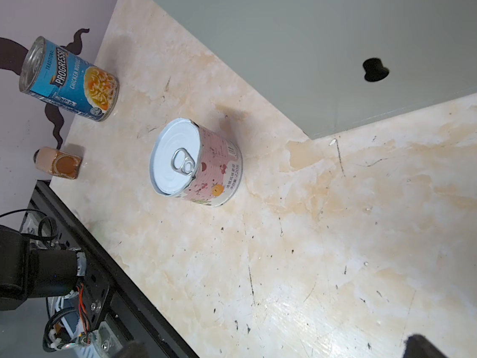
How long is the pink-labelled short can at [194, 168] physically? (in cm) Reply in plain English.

It's about 9.4 cm long.

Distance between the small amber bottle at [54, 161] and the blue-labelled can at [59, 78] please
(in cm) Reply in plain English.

The distance is about 14.0 cm.

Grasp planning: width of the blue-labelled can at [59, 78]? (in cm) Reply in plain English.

About 7.9 cm, judging by the image.

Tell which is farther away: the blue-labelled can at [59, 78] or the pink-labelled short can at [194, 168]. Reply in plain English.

The blue-labelled can is more distant.

